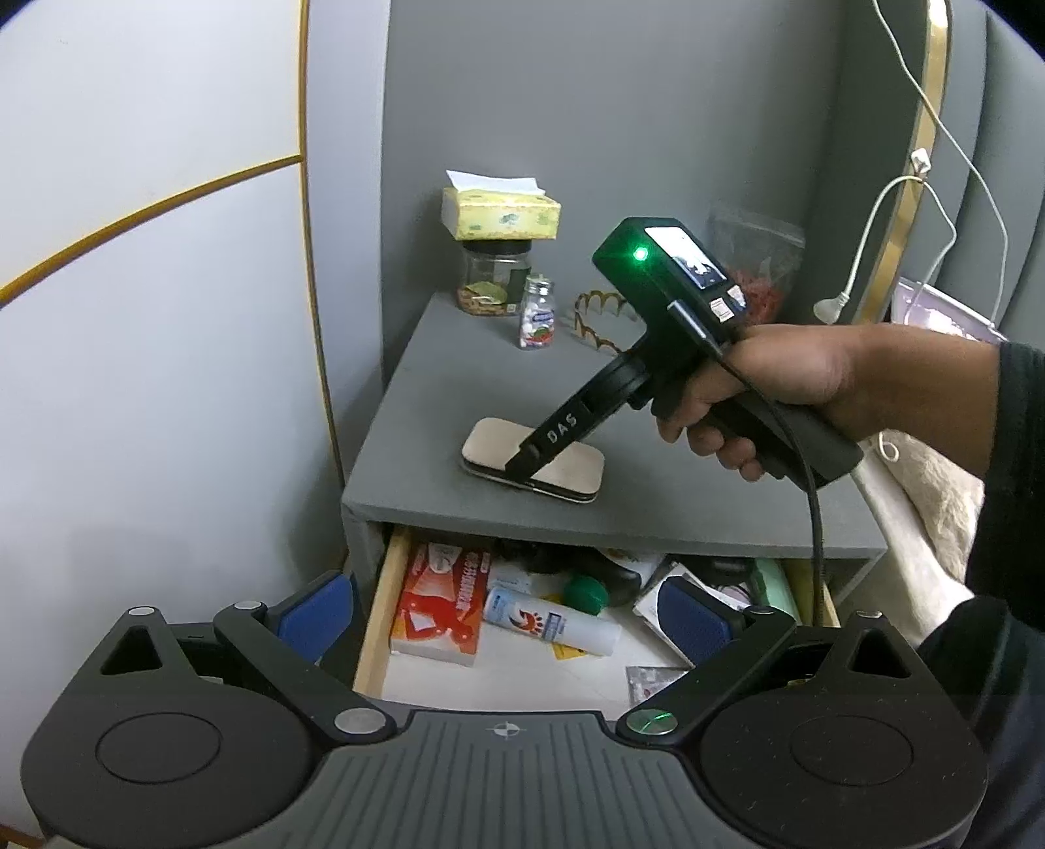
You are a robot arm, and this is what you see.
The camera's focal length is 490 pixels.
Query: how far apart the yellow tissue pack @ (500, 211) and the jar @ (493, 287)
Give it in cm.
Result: 10.9cm
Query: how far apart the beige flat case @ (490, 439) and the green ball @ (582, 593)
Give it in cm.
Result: 16.2cm
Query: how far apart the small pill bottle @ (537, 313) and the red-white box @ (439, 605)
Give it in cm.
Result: 33.0cm
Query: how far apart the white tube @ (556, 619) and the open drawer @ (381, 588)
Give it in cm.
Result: 15.3cm
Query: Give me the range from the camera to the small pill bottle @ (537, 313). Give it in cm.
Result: 53.4cm
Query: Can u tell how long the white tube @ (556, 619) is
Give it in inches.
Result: 4.7in
